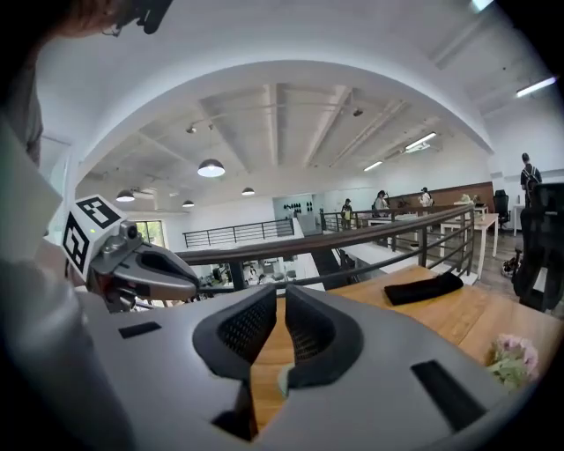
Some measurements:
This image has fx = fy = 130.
Now find how far the surface at (317, 180) is from the surface at (189, 203). I need it in m. Return JSON. Answer: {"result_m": 5.86}
how far away is the surface at (228, 187) from the surface at (355, 193)
I need it in m. Return JSON. Answer: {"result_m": 6.08}
If I drew a straight line from the surface at (307, 181) to the surface at (331, 145), how long would it be (m)? Return JSON. Answer: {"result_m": 2.01}
what is distance of the surface at (355, 193) to the camera
I need it in m. Return JSON. Answer: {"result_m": 5.89}
The surface at (317, 180): more than 2.8 m from the lens or not? Return JSON. Answer: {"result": true}
distance camera the surface at (331, 145)
I need it in m. Return JSON. Answer: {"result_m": 4.26}
Would you say the surface at (263, 248) sits under 0.35 m away from the camera? Return JSON. Answer: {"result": false}
